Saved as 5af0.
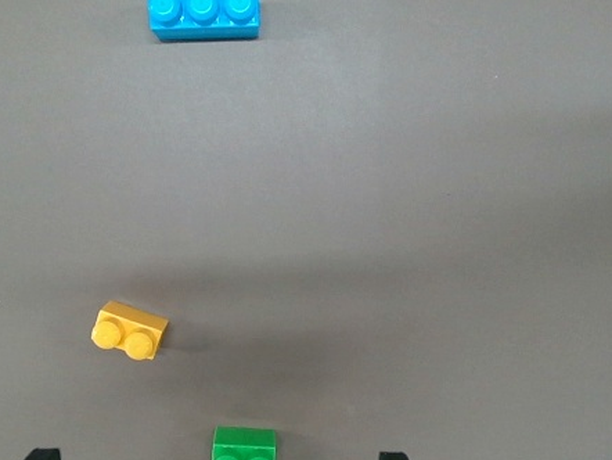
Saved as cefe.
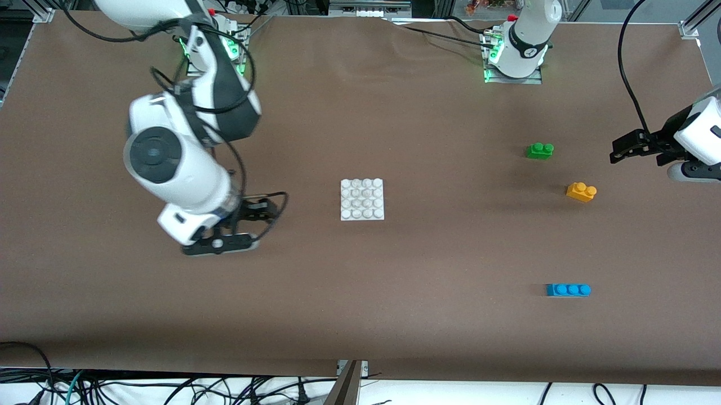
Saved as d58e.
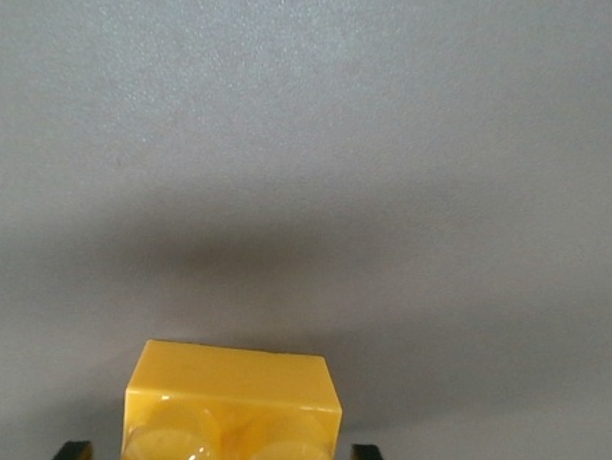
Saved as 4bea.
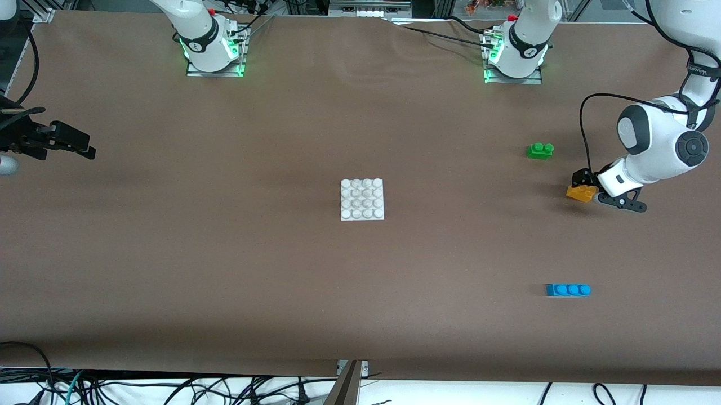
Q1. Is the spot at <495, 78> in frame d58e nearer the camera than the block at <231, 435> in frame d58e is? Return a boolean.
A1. False

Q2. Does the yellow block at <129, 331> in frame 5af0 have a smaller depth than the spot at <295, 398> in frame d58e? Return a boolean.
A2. False

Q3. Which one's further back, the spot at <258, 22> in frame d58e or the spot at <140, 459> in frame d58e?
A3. spot at <258, 22> in frame d58e

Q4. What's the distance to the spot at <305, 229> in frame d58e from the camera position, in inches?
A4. 7.0

